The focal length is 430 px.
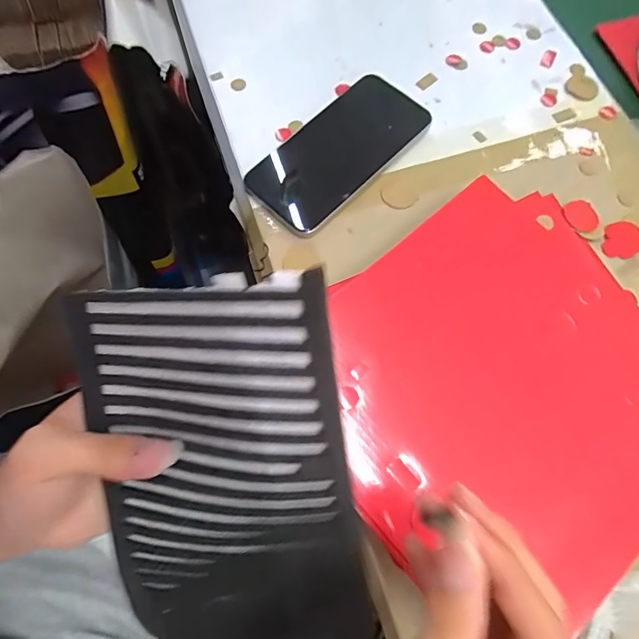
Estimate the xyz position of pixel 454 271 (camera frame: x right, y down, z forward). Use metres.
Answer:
(0.092, -0.033, 0.297)

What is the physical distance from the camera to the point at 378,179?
13.99 inches

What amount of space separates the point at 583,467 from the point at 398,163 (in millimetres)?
257

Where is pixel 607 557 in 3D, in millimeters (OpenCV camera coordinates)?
(157, 130, 236)

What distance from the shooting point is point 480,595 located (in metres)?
0.142

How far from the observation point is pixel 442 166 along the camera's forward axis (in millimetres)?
361

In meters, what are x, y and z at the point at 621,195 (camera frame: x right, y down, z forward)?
(0.248, -0.102, 0.356)

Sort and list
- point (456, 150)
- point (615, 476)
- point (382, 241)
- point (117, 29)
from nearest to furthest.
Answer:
1. point (615, 476)
2. point (382, 241)
3. point (456, 150)
4. point (117, 29)

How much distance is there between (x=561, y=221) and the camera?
0.340m

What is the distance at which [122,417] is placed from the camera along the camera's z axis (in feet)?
0.656

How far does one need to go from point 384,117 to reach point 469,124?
0.078 metres

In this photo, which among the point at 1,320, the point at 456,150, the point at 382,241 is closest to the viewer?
the point at 382,241

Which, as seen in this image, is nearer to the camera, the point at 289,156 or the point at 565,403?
the point at 565,403

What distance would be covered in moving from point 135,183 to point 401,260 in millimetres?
402

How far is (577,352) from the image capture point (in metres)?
0.280

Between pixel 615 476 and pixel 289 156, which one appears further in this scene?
pixel 289 156

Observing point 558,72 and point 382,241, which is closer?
point 382,241

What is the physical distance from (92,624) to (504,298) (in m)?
0.415

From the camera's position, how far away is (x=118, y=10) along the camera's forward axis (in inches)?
17.66

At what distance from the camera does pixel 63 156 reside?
0.461m

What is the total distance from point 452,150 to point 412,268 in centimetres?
14.0

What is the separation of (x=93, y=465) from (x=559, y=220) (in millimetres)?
354

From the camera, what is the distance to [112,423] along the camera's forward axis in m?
0.200
